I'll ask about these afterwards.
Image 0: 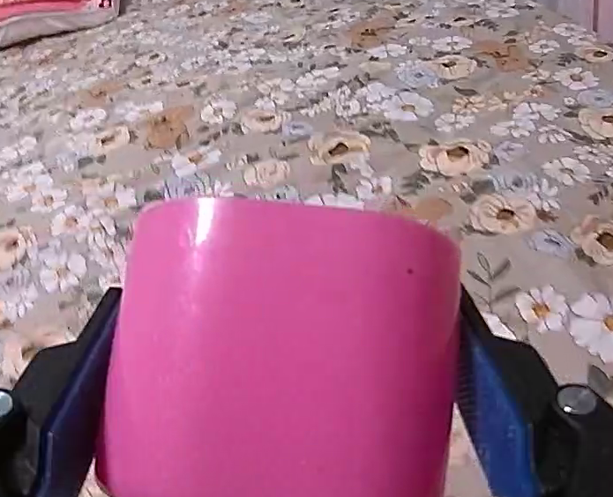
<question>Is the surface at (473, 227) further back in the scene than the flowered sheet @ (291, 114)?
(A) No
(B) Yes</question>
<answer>A</answer>
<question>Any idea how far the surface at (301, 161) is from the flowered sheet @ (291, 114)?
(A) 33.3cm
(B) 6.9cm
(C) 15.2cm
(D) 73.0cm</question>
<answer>C</answer>
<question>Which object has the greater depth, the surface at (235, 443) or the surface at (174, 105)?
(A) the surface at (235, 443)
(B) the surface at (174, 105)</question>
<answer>B</answer>
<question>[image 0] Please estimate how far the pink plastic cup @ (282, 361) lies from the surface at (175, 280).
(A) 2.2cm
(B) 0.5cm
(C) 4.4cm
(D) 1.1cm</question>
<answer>A</answer>
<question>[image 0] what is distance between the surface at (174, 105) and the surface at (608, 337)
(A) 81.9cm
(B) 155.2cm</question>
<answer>A</answer>
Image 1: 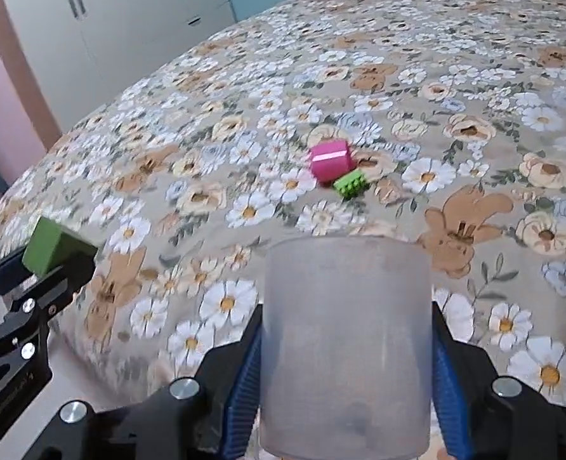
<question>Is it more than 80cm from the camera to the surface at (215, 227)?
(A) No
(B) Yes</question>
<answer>A</answer>
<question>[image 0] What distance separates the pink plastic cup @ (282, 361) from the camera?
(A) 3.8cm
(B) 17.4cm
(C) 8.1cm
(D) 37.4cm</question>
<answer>C</answer>
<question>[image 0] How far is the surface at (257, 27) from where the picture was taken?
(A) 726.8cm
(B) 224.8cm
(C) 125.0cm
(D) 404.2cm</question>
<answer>C</answer>
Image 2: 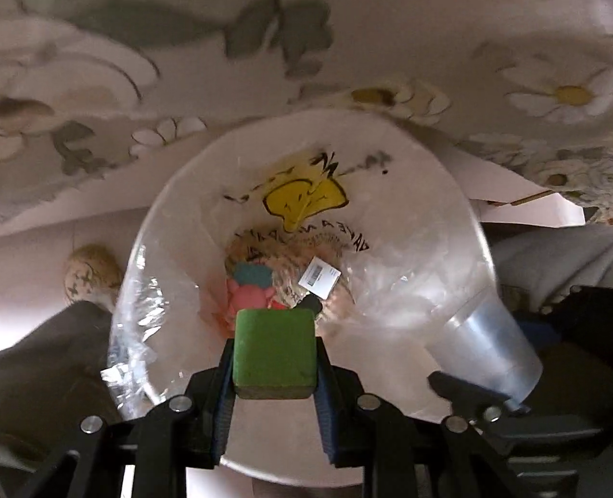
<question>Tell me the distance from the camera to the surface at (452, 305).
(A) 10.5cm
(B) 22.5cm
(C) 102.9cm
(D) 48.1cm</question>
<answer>B</answer>
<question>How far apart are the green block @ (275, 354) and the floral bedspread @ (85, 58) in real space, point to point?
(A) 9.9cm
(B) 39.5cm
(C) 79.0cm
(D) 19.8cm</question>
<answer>A</answer>
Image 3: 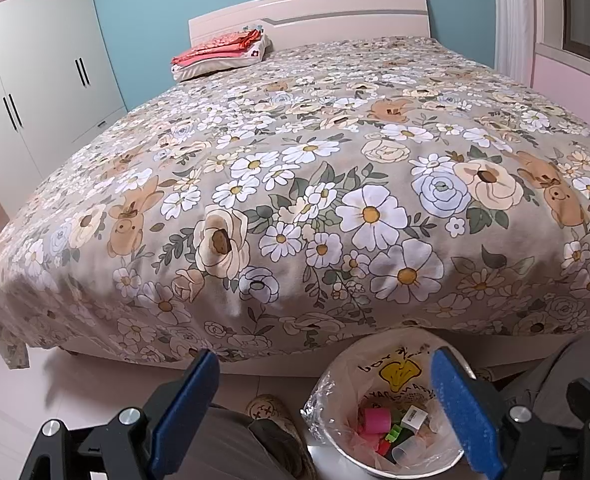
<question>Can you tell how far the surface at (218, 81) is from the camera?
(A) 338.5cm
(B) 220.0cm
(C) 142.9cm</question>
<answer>C</answer>
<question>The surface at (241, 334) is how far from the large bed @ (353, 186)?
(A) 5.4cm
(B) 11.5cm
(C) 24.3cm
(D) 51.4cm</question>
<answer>C</answer>
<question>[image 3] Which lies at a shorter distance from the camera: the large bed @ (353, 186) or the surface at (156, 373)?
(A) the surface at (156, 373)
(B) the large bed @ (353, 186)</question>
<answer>B</answer>
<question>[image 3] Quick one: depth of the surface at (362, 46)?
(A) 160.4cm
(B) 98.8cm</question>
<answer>A</answer>
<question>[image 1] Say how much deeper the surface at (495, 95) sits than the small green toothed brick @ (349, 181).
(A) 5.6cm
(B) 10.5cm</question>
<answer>B</answer>
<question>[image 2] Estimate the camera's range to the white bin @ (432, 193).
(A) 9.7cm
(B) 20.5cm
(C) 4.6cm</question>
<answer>B</answer>
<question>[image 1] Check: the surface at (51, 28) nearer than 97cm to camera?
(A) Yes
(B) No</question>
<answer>B</answer>
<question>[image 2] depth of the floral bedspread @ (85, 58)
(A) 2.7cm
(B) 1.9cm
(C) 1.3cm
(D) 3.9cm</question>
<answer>D</answer>
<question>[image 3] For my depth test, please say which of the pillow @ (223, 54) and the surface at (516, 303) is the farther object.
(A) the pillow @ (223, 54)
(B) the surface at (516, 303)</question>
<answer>A</answer>
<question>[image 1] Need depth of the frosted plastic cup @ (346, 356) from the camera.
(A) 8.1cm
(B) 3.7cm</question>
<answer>A</answer>
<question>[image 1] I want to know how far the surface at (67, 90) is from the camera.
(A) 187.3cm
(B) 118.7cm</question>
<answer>A</answer>
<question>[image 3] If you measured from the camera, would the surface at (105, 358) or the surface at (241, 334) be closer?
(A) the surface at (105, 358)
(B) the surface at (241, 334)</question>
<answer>B</answer>
